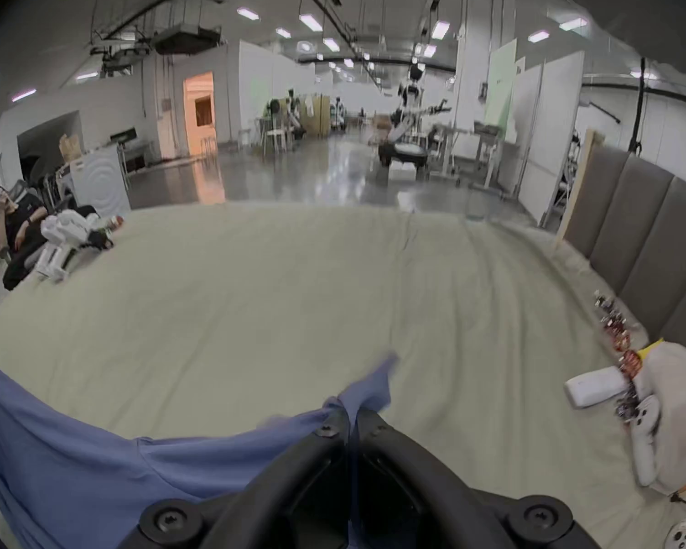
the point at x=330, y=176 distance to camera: 315 cm
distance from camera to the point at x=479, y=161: 365 cm
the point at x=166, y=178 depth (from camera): 402 cm
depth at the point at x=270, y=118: 505 cm
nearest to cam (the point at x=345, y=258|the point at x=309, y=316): The point at x=309, y=316
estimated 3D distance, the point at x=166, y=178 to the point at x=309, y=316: 530 cm
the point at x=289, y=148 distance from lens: 490 cm
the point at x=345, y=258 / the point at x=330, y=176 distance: 293 cm
